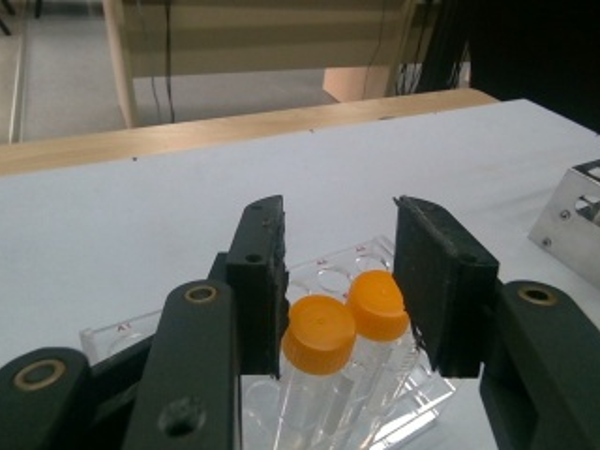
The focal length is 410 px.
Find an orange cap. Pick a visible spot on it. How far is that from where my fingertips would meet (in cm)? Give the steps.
Where the fingertips would meet: pixel (335, 232), depth ≈ 11.2 cm
Orange cap: pixel (317, 342), depth ≈ 11.0 cm
Forward = object depth - fingertip depth = 11.0 - 11.2 = -0.2 cm
Right of the fingertips ≈ -0.5 cm
Down from the fingertips ≈ 3.0 cm
Distance = √(forward² + right² + down²) = √((-0.2)² + (-0.5)² + 3.0²) = 3.0 cm
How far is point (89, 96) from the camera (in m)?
2.103
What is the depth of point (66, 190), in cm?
34.4
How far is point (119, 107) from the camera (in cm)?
203.2
